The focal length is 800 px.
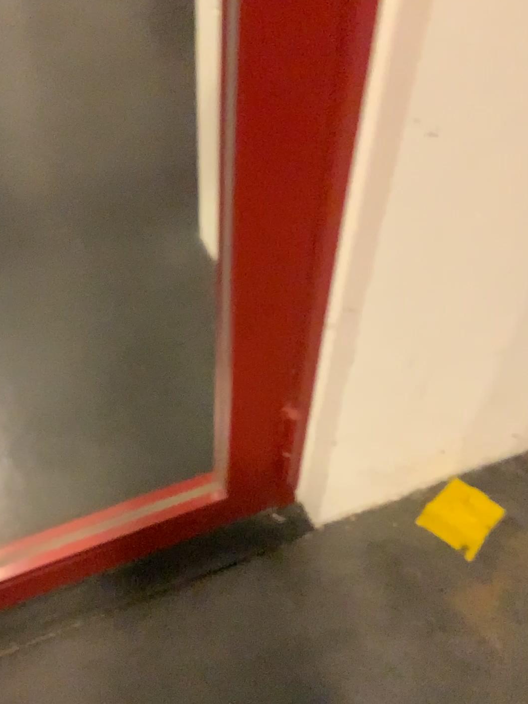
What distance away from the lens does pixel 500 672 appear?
1.23 meters

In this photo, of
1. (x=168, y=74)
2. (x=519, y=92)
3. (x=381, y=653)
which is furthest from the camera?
(x=168, y=74)

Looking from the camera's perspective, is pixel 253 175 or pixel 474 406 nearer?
pixel 253 175

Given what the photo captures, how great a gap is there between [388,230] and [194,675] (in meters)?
0.73

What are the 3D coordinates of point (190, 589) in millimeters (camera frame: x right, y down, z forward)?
(-118, 383, 1287)

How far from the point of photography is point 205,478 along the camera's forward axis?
1.31 metres

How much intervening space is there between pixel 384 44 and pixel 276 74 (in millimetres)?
105

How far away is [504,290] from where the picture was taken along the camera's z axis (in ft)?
3.49

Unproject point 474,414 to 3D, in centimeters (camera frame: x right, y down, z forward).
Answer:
(34, 10, 131)

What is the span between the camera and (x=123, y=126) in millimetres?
2106

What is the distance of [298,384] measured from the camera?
113 cm

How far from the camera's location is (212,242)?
1.41 m

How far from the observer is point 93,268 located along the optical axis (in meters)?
1.76

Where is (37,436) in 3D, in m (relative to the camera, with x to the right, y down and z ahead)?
(-0.42, 0.16, 1.46)

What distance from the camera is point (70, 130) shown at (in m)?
2.08

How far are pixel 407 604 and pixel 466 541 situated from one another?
148 mm

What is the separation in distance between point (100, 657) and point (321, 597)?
356 mm

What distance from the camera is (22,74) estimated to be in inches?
88.3

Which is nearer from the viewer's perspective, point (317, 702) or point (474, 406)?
point (317, 702)

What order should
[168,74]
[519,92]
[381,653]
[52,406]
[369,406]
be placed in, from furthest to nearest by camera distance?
[168,74] > [52,406] > [381,653] > [369,406] > [519,92]

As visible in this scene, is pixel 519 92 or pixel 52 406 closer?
pixel 519 92

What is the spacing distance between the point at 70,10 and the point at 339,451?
187cm

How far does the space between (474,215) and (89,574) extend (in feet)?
2.65
